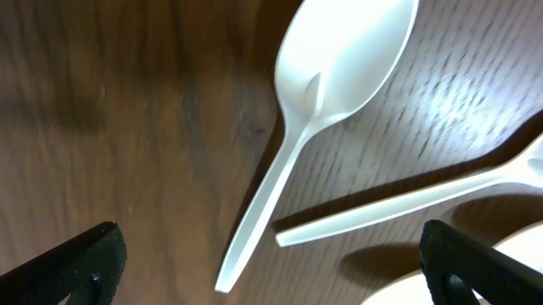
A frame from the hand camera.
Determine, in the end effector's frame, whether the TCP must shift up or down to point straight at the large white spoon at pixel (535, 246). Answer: down
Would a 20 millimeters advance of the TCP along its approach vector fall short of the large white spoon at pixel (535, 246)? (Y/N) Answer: Y
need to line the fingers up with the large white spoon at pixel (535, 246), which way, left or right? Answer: right
